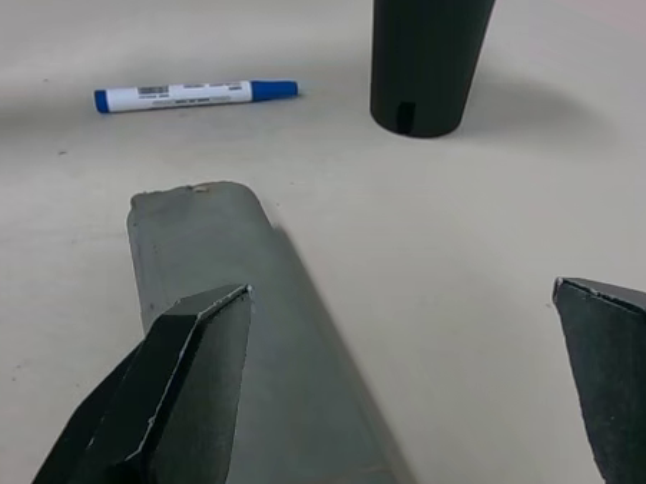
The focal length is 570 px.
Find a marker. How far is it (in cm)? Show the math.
Pixel: (238, 92)
Edge pixels: (95, 102), (296, 88)
Size in the image = √((296 - 95)² + (102 - 88)²) = 201 px
Actual size ≈ 12.4 cm
Depth = focal length · actual size / size in the image = 570 · 12.4 / 201 = 35.2 cm
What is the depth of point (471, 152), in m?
0.333
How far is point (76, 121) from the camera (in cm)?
33.3
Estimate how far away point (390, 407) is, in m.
0.194
